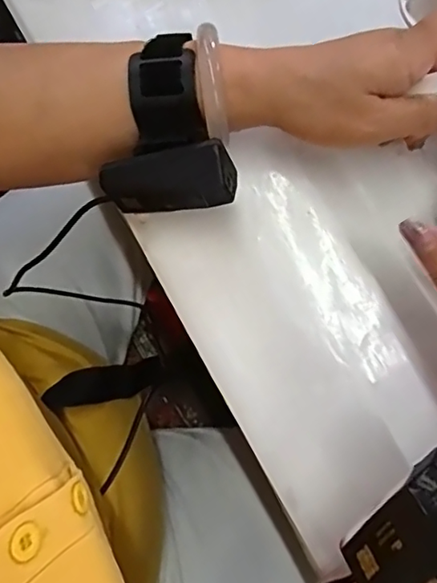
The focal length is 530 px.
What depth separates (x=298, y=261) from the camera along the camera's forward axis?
0.322 metres

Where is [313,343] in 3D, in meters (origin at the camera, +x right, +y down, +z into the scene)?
(0.057, 0.030, 0.321)

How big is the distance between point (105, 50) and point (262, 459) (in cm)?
24.6

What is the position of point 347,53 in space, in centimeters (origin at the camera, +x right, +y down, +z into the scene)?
(6.6, -12.2, 25.4)

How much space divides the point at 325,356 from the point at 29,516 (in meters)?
0.170

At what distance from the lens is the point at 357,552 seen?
0.246 metres

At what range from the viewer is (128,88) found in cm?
27.4

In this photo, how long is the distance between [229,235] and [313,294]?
0.062 m

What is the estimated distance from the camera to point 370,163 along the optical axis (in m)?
0.325

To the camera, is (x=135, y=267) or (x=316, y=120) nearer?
(x=316, y=120)

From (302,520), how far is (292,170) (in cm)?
20.2

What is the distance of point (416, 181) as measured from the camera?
12.51 inches

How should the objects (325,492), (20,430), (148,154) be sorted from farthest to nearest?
(325,492)
(148,154)
(20,430)

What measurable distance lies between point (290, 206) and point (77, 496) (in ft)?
0.624

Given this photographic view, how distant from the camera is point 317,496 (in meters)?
0.313

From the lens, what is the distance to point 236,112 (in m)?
0.275

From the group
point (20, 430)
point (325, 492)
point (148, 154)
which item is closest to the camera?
point (20, 430)

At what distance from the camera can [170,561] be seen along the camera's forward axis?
1.515 ft

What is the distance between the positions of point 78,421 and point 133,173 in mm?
191

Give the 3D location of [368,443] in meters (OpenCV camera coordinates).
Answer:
(0.085, 0.084, 0.311)

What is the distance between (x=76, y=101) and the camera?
28.1 cm

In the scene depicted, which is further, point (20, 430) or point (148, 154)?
point (148, 154)

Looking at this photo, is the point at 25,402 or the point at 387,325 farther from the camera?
the point at 387,325
